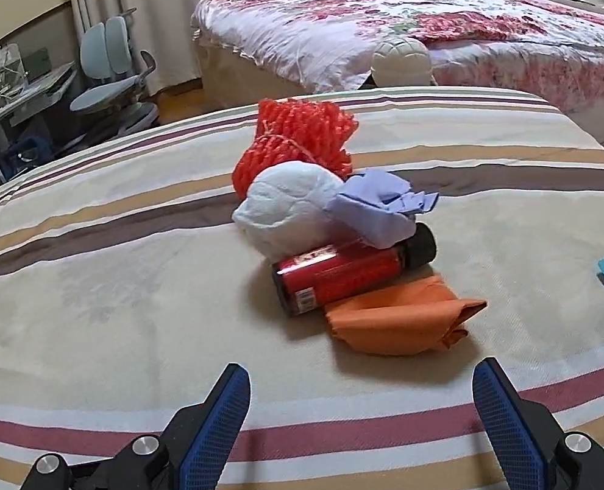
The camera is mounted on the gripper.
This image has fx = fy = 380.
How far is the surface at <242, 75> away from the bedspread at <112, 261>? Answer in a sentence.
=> The segment joining the surface at <242, 75> and the bedspread at <112, 261> has a length of 110.3 cm.
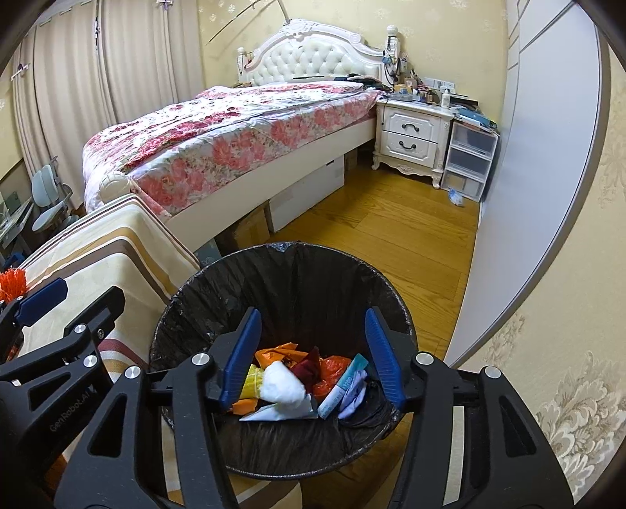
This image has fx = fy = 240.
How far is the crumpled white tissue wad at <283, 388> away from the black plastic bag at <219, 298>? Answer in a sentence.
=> The segment joining the crumpled white tissue wad at <283, 388> and the black plastic bag at <219, 298> has a length of 13.2 cm.
